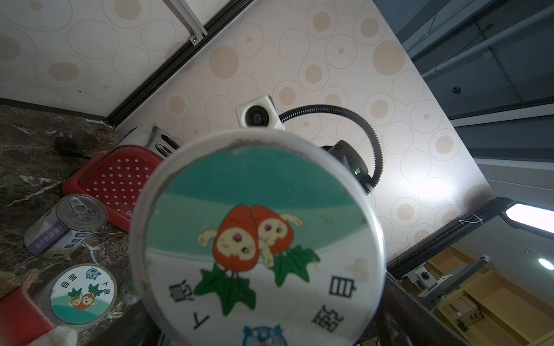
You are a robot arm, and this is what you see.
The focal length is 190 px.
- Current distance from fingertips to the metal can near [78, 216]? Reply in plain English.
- Close to 418 mm.
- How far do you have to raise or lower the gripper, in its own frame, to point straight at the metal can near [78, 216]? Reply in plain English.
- For the arm to point straight at the metal can near [78, 216], its up/down shift in gripper coordinates is 127 mm down.
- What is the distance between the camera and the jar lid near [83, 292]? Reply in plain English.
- Somewhere near 278 mm.
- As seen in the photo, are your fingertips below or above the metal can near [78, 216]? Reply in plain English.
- The fingertips appear below the metal can near [78, 216] in the photo.
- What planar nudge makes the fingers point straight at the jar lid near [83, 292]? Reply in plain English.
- 274 mm to the left and 181 mm down in the gripper's own frame.
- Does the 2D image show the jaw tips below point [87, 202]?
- Yes.
